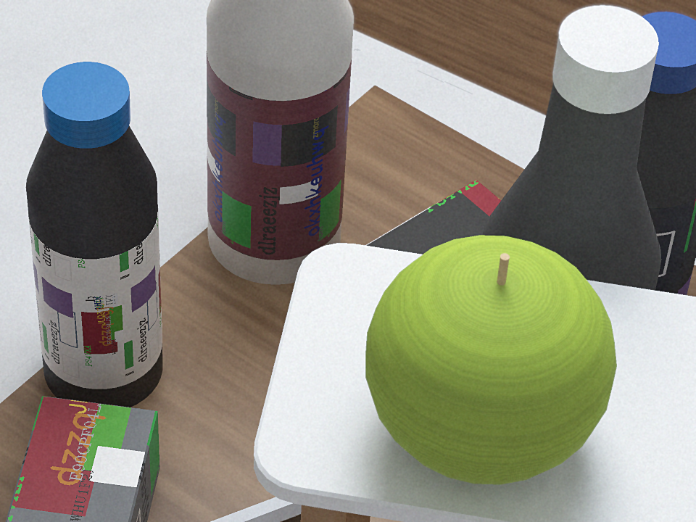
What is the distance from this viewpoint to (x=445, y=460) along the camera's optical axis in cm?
58.4

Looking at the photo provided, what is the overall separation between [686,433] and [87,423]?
24.5 centimetres

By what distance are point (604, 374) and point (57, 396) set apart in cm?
30.9

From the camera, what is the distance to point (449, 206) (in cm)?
84.4

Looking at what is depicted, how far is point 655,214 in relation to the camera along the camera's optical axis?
79.6 cm

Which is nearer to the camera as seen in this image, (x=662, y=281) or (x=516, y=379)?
(x=516, y=379)

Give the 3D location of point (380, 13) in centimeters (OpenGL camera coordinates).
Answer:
(3.5, 26.6, -229.0)

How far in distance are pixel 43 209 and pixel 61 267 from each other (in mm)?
26

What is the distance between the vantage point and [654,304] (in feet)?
2.18

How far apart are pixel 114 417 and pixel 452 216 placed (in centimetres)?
15.9

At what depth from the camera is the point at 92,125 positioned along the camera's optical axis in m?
0.73

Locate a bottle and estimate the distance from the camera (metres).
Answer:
(95,242), 0.757 metres

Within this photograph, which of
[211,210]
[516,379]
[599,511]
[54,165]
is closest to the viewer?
[516,379]

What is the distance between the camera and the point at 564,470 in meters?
0.62

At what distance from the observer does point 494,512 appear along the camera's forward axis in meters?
0.61

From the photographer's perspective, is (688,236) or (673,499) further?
(688,236)

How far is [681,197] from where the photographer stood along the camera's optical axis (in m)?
0.79

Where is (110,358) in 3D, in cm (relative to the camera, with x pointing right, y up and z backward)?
(-9.0, -3.7, -80.5)
